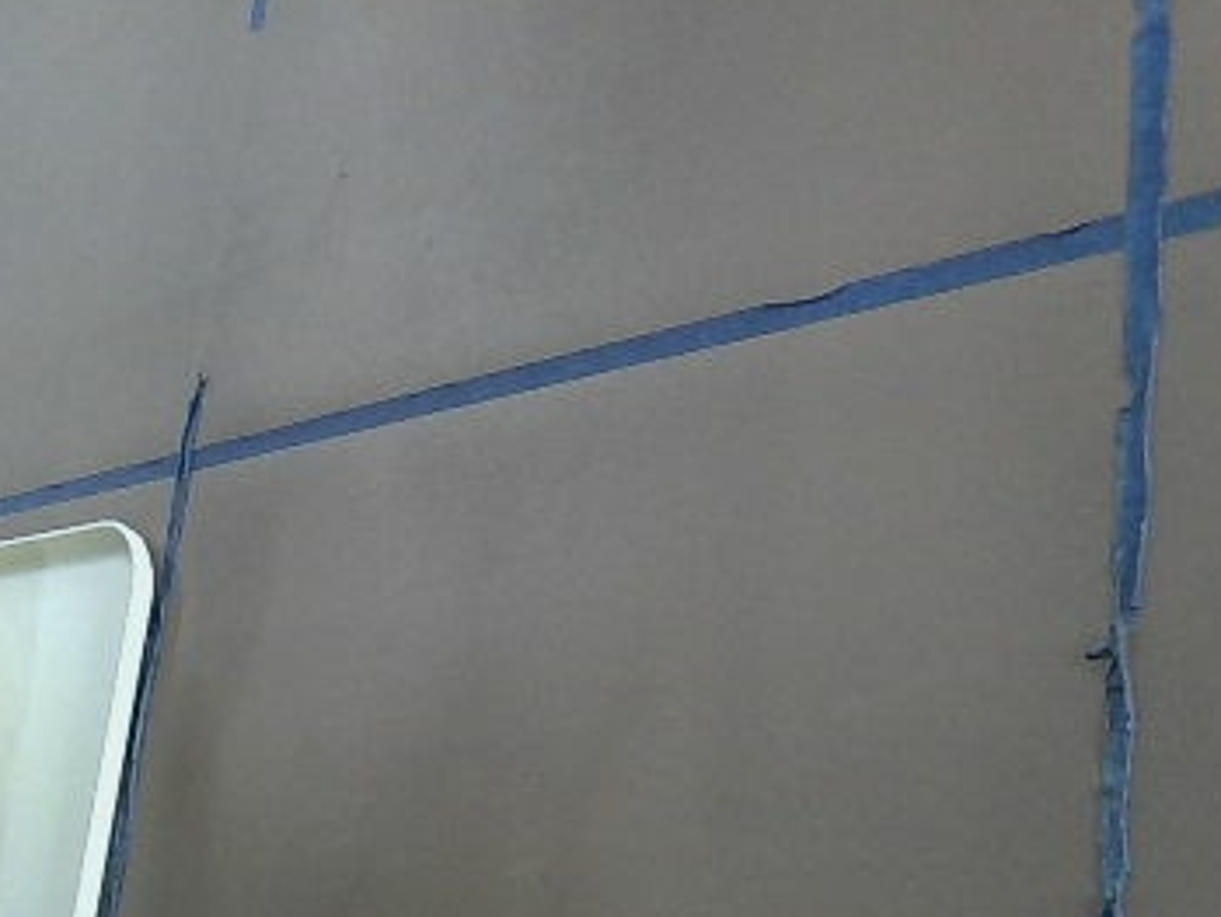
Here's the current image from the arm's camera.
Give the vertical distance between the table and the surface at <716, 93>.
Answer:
~0.0 in
